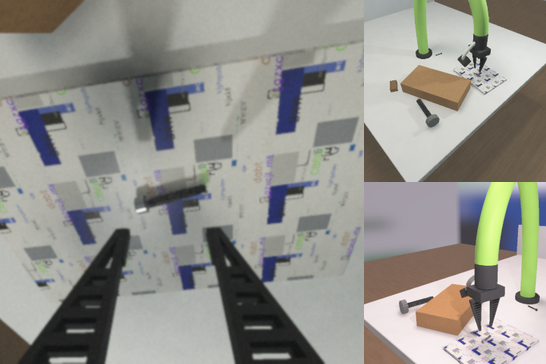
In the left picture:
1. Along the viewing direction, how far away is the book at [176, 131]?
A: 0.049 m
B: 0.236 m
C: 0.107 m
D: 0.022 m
C
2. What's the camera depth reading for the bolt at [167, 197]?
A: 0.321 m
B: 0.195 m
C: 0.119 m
C
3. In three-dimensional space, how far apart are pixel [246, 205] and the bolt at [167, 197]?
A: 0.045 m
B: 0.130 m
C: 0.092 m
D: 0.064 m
A
